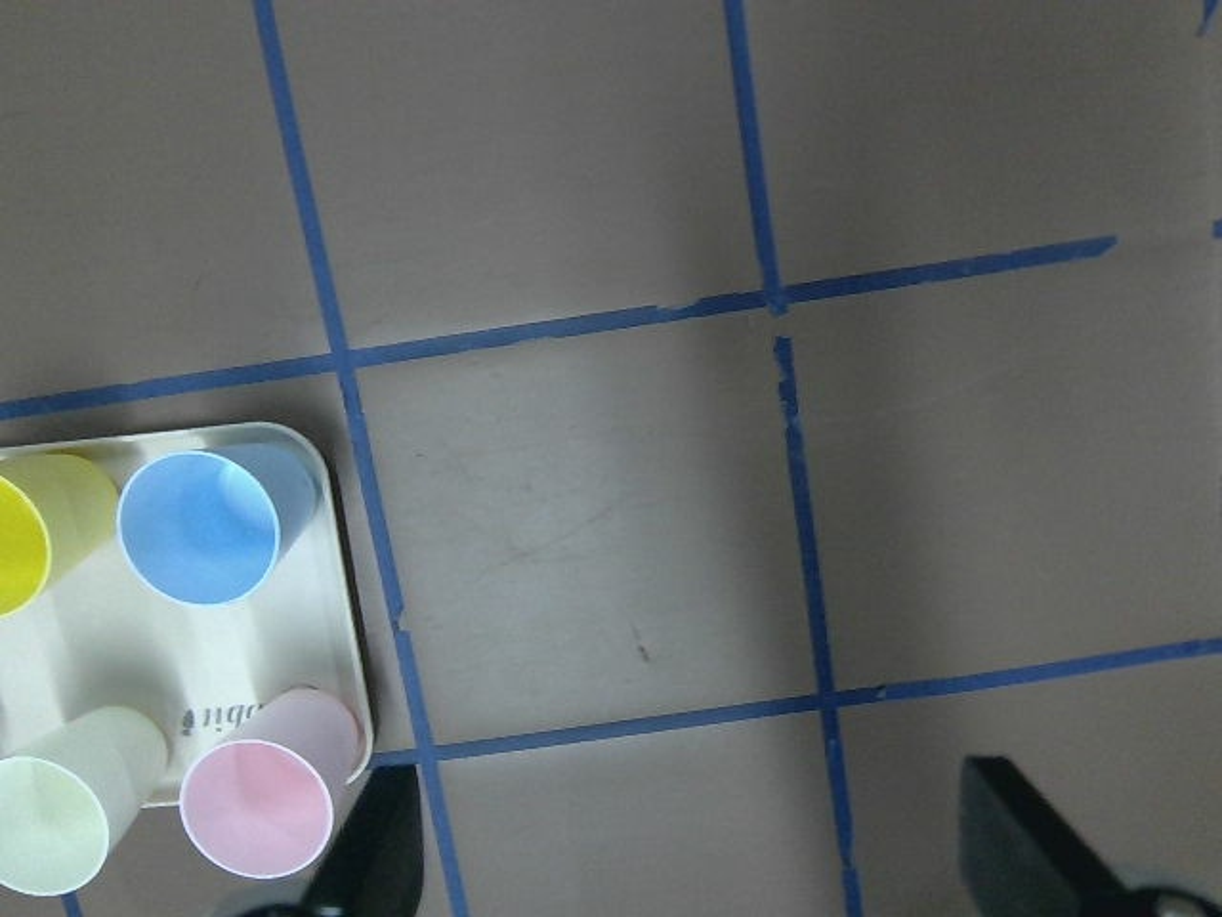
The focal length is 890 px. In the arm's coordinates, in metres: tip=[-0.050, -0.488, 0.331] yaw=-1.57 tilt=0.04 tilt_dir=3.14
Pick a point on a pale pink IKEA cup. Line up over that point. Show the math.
Pale pink IKEA cup: at (256, 803)
Going straight down, the gripper lands at: (642, 473)
Error right in the image ≈ -0.220 m
Error up in the image ≈ -0.177 m
Image right, in the arm's axes = (cos(yaw), sin(yaw)) = (cos(-1.57), sin(-1.57)) = (0.001, -1.000)
Image up, in the arm's axes = (-sin(yaw), cos(yaw)) = (1.000, 0.001)
Move = error right · image right + error up · image up = -0.220 · (0.001, -1.000) + (-0.177) · (1.000, 0.001) = (-0.177, 0.220) m
Target = tip + move = (-0.050, -0.488) + (-0.177, 0.220) = (-0.227, -0.268) m
Distance to move = √((-0.177)² + 0.220²) = 0.282 m
Lined up already (within 0.02 m)? 0.282 ≥ 0.02, so no
